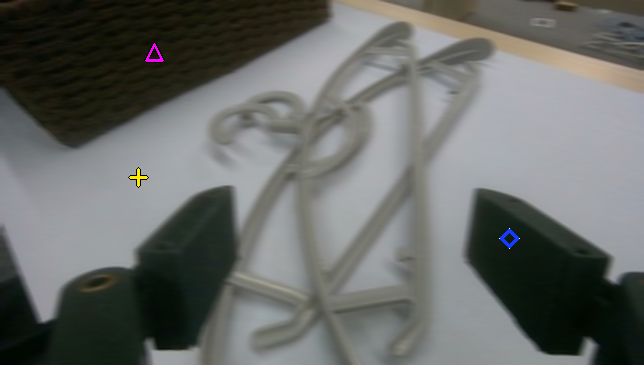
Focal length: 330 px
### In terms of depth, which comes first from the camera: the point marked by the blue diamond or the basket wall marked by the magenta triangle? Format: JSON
{"value": "point marked by the blue diamond"}

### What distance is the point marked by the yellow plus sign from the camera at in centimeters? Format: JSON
{"value_cm": 29.0}

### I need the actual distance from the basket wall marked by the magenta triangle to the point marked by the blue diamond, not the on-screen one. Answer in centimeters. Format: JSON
{"value_cm": 35.8}

